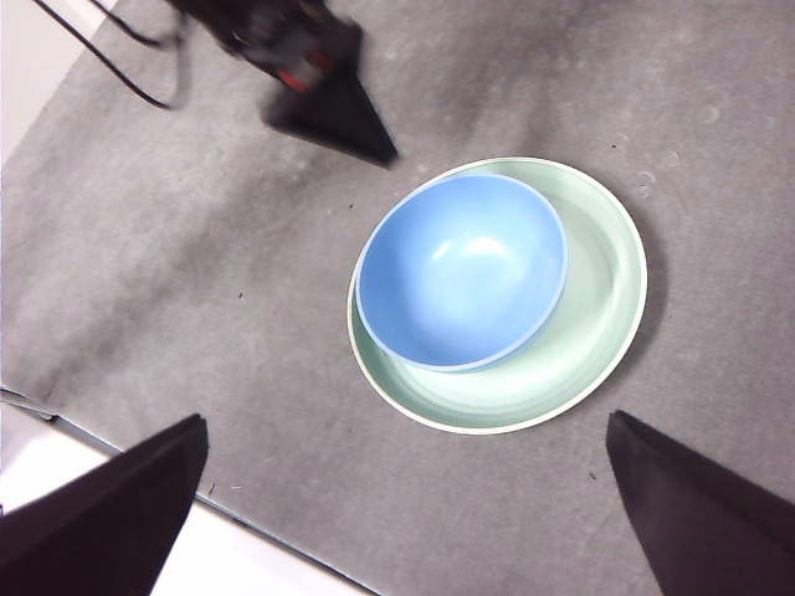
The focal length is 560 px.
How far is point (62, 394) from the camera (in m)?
0.508
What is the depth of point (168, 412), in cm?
45.4
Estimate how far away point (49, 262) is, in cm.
60.1
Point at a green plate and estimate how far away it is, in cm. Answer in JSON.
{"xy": [598, 309], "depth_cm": 35.7}
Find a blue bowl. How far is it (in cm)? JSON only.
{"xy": [460, 267], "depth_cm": 41.0}
